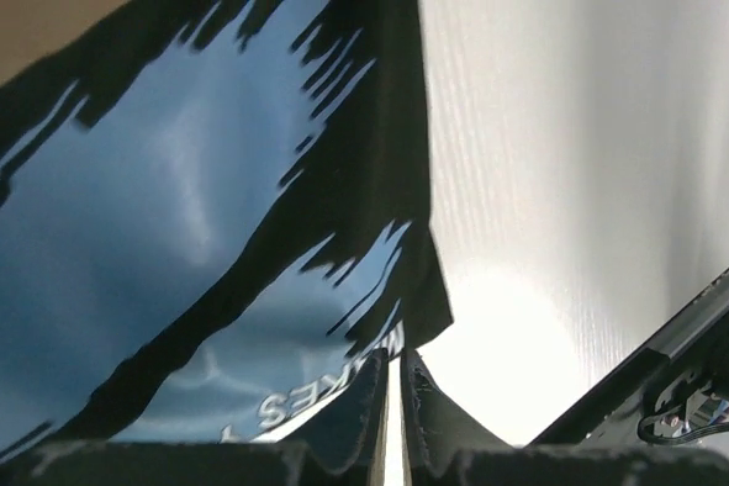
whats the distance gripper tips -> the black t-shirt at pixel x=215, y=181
7.1 cm
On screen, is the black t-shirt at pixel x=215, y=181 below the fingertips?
no
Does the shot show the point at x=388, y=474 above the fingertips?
no
